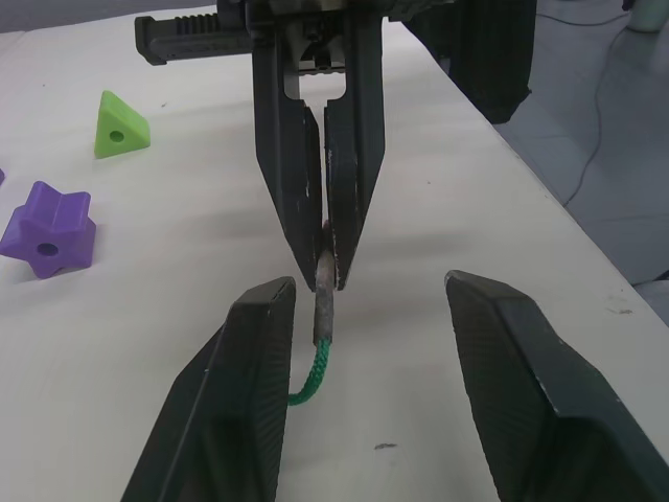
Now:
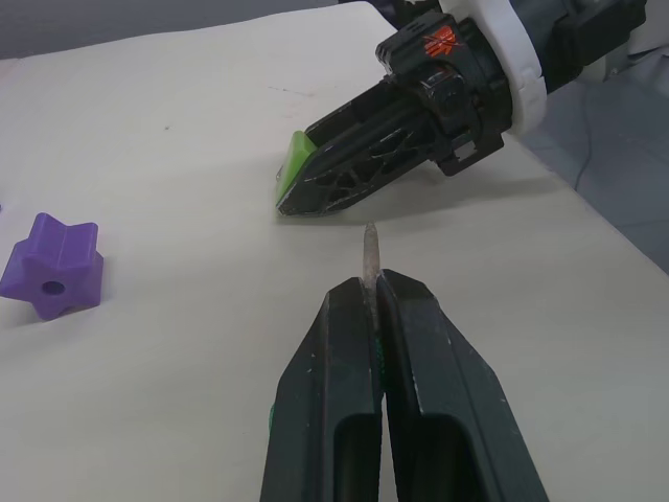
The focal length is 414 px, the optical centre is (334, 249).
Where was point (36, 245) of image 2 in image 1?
[32, 209]
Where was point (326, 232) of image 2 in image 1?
hidden
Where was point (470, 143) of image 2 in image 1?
moved
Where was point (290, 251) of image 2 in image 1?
[266, 224]
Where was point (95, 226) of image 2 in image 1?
[88, 195]
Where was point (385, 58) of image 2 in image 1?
moved
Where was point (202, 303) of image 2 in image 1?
[182, 268]
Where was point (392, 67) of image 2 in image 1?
moved
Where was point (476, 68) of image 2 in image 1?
moved
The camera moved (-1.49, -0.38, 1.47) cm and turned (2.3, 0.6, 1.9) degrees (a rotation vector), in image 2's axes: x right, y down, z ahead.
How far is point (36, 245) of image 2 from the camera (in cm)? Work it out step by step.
In image 1: (32, 209)
Lens distortion: small
Without the rotation = (32, 209) rotated by (-2.3, -0.6, -1.9) degrees = (25, 236)
Parallax in x = 25 - 36 = -11 px
Pixels from centre = 25 - 334 = -309 px
Depth = (focal length × move right - pixels from centre × move ahead) / parallax = (414 × (-1.49) - (-309) × 1.47) / (-11) = (-616.86 - (-454.23)) / (-11) = -162.63 / (-11) = 14.8 cm
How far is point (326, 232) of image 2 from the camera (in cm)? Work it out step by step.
In image 1: hidden, so can't triangulate
Estimated depth ≈ 18.4 cm
